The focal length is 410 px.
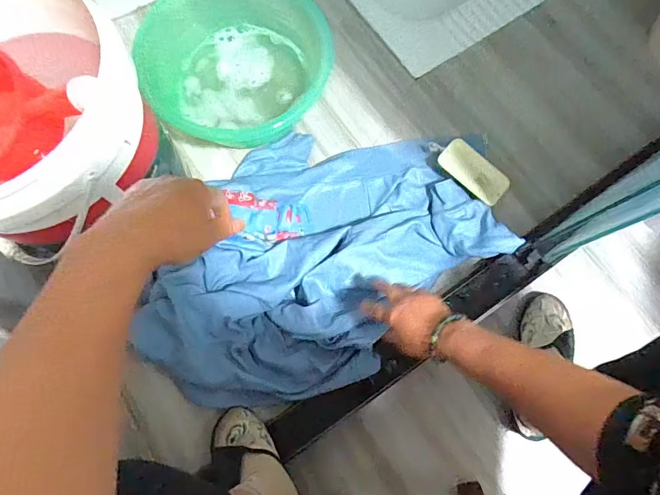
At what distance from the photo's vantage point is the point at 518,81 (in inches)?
29.02

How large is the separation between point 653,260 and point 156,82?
2.938ft

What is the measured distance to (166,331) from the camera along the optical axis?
63.4 centimetres

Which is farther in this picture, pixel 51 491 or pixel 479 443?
pixel 479 443

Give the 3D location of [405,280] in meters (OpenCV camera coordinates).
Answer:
(0.131, 0.057, 0.702)

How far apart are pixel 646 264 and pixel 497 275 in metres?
0.236

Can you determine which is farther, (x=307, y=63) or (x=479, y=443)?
(x=307, y=63)

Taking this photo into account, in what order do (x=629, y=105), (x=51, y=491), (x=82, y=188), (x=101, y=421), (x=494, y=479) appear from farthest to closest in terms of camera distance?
(x=629, y=105), (x=494, y=479), (x=82, y=188), (x=101, y=421), (x=51, y=491)

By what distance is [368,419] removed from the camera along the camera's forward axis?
678mm

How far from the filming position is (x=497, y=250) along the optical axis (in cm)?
66.8

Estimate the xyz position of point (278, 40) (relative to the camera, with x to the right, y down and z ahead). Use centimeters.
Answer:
(-9.8, -39.0, 76.5)

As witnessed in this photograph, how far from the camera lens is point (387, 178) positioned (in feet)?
2.443

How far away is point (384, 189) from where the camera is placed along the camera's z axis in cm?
74.5

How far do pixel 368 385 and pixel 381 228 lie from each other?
270 mm

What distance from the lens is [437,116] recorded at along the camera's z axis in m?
0.771

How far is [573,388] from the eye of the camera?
1.114 feet

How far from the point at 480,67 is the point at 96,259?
749 millimetres

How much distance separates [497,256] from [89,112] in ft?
1.983

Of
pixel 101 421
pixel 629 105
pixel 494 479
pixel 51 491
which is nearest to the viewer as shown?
pixel 51 491

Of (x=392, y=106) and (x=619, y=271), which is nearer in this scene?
(x=619, y=271)

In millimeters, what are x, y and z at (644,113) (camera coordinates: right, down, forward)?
(555, -237, 717)

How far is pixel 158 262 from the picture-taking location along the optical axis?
269 millimetres

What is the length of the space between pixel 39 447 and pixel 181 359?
0.456 m
